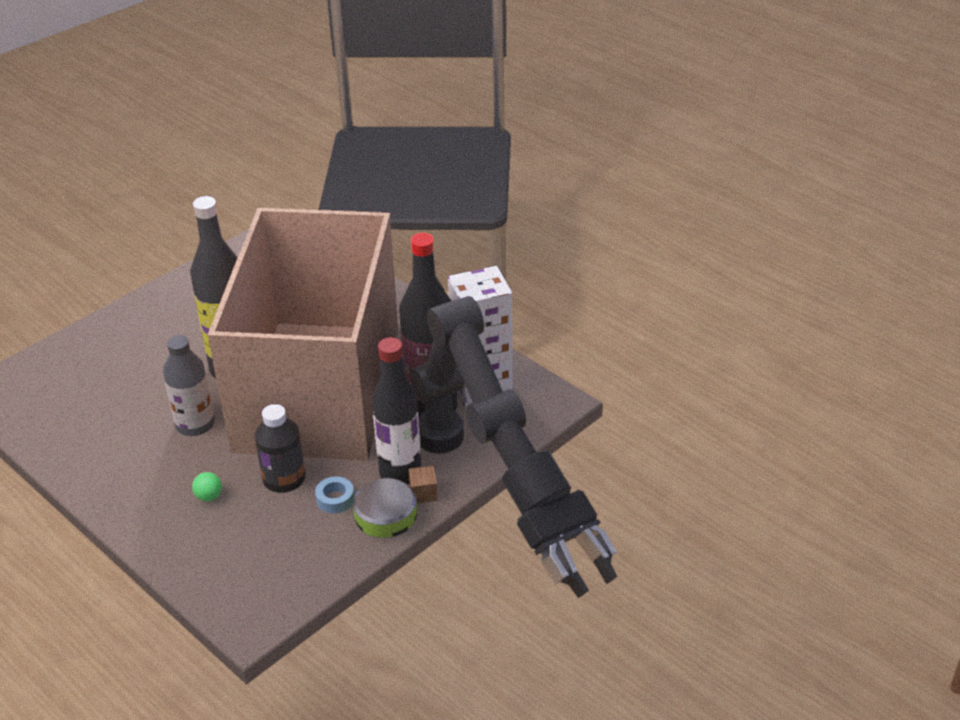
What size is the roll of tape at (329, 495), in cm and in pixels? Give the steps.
Actual size ~ 5.2 cm
Edges: (316, 497), (353, 492)
Size in pixels = sqrt((353 - 316)**2 + (497 - 492)**2) = 37 px
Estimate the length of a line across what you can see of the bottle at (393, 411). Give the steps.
Actual size ~ 5.9 cm
Edges: (373, 413), (417, 409)
Size in pixels = sqrt((417 - 373)**2 + (413 - 409)**2) = 44 px
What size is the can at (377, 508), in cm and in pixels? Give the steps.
Actual size ~ 8.3 cm
Edges: (354, 508), (416, 508)
Size in pixels = 416 - 354 = 62 px
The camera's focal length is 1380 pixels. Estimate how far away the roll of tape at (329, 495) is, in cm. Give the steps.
Depth = focal length * actual size / size in pixels = 1380 * 5.2 / 37 = 193.9 cm
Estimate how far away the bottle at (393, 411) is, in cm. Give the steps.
Depth = focal length * actual size / size in pixels = 1380 * 5.9 / 44 = 185.0 cm
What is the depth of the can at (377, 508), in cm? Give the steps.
Depth = focal length * actual size / size in pixels = 1380 * 8.3 / 62 = 184.7 cm
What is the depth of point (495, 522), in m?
3.055
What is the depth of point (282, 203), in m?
4.036
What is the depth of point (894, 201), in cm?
397.8
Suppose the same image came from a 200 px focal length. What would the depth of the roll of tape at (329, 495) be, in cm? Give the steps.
Depth = focal length * actual size / size in pixels = 200 * 5.2 / 37 = 28.1 cm
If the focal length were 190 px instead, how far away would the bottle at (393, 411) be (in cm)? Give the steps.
Depth = focal length * actual size / size in pixels = 190 * 5.9 / 44 = 25.5 cm
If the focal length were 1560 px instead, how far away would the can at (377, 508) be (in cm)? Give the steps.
Depth = focal length * actual size / size in pixels = 1560 * 8.3 / 62 = 208.8 cm
